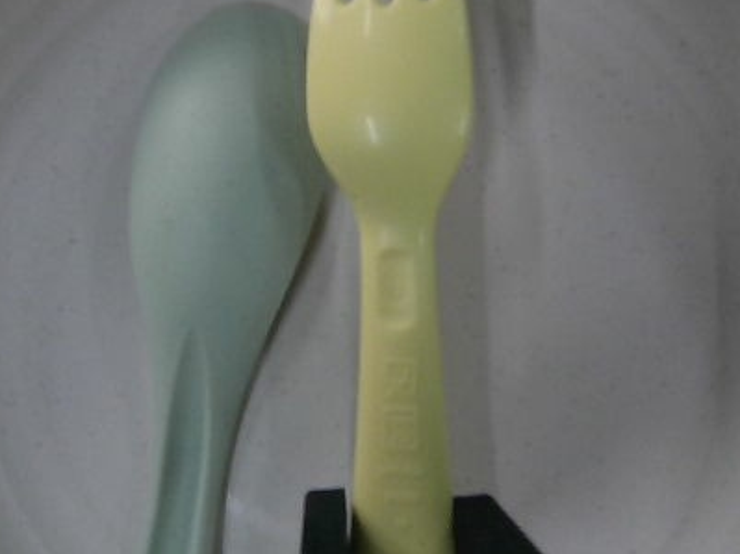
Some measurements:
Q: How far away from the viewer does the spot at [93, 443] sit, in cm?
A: 16.8 centimetres.
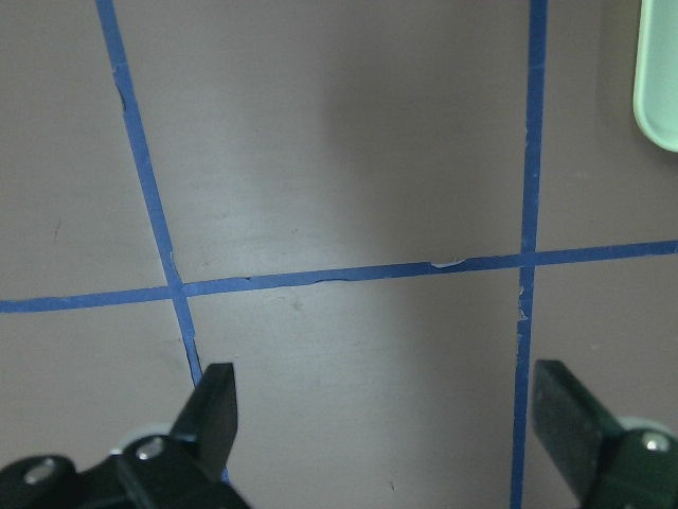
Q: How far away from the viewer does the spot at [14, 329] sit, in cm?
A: 35.6 centimetres.
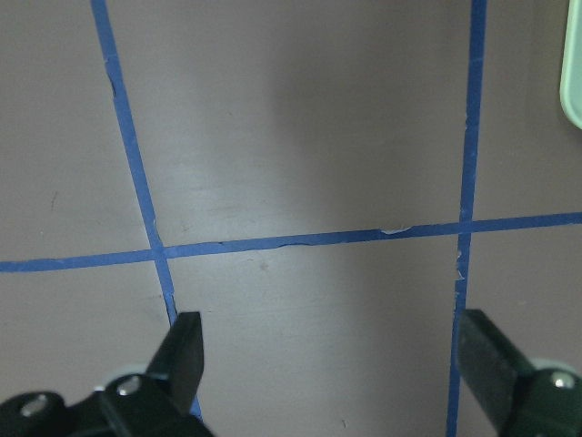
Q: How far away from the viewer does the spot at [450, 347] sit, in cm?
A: 37.0 centimetres.
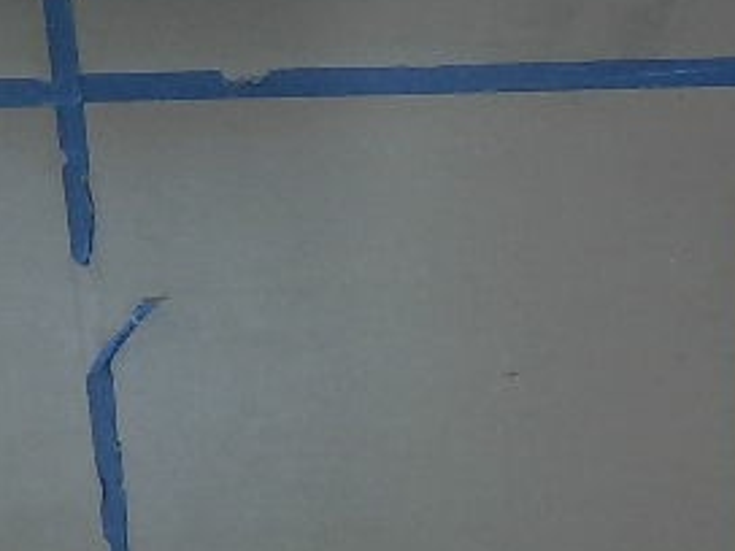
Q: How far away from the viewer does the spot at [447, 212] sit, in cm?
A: 44.3 centimetres.
